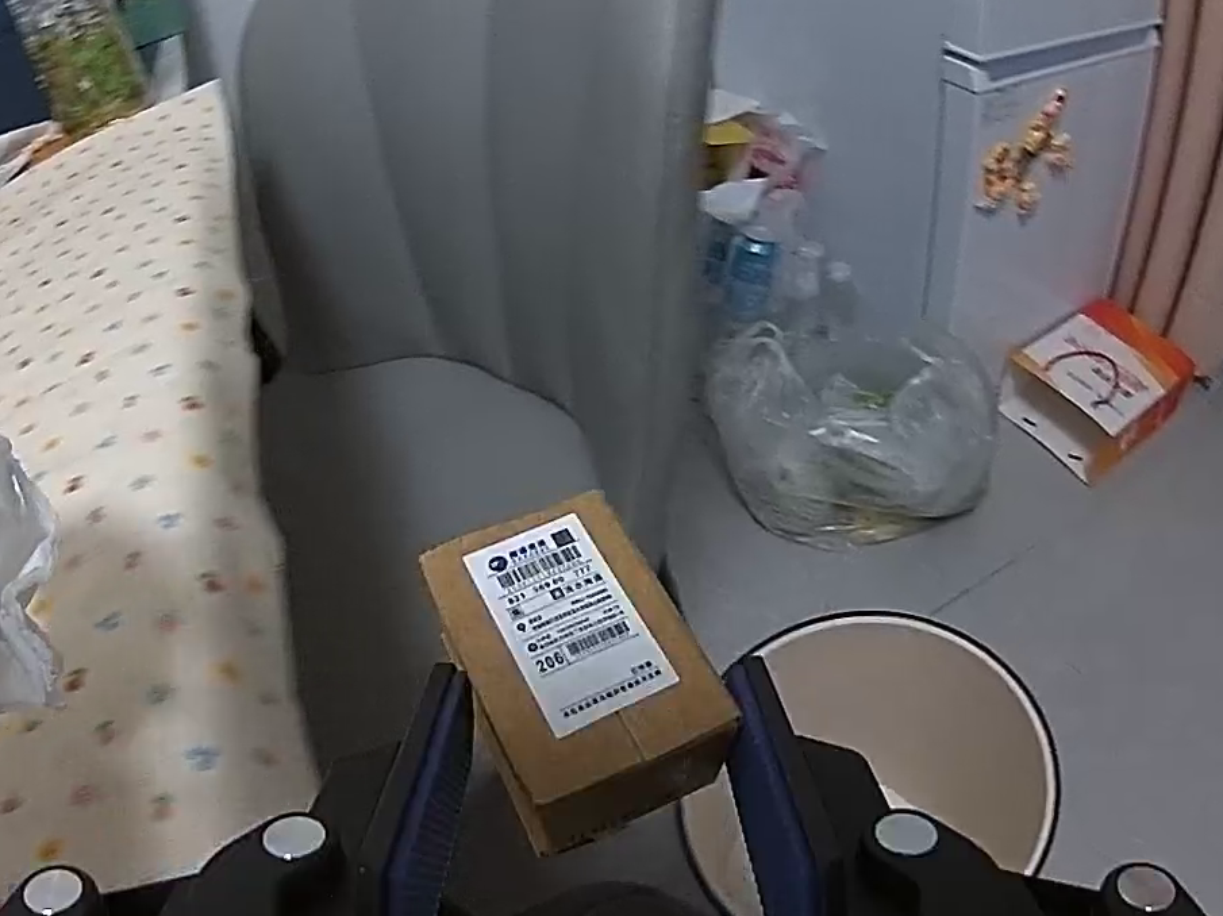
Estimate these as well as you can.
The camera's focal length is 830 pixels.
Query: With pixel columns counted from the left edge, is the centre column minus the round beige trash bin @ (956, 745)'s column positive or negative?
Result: negative
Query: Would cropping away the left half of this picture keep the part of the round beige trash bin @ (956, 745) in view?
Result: yes
